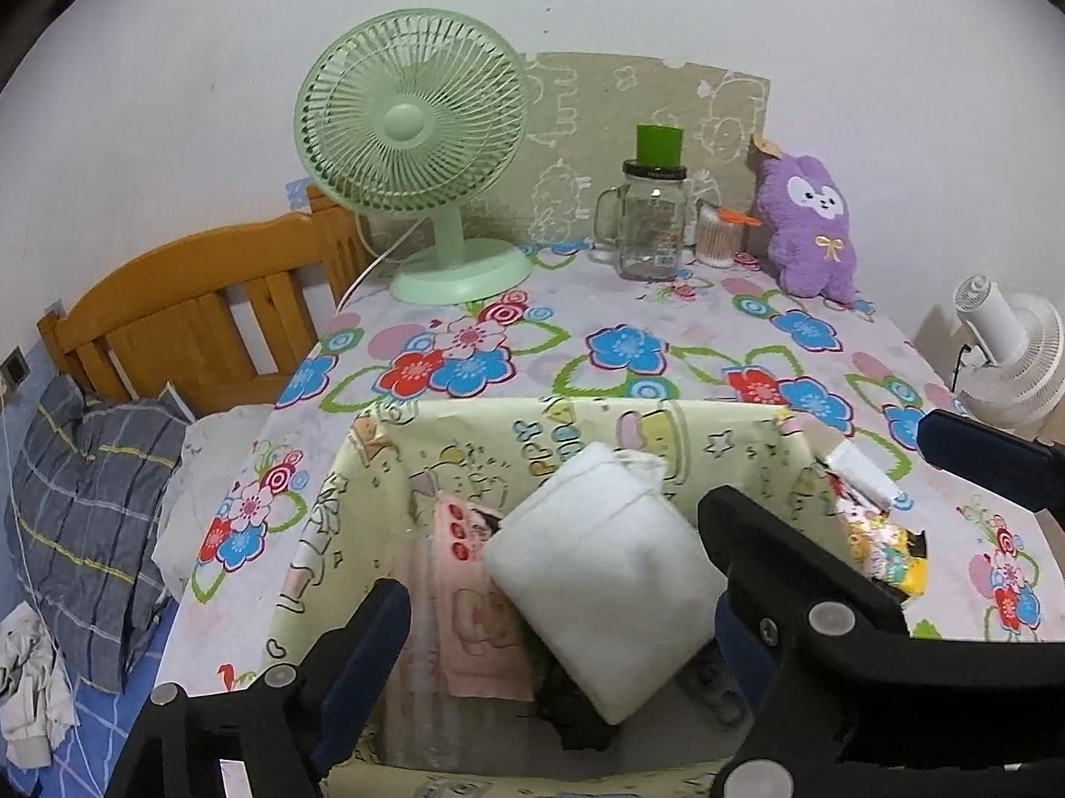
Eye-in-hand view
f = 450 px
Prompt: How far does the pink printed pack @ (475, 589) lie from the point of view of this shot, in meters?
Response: 0.172

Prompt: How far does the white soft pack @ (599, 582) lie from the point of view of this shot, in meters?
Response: 0.154

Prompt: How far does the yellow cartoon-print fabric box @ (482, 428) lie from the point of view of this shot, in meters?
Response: 0.190

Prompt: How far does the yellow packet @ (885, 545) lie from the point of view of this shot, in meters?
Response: 0.217

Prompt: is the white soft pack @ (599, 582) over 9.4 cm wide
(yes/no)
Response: No

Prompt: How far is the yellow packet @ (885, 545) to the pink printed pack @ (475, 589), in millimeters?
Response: 235

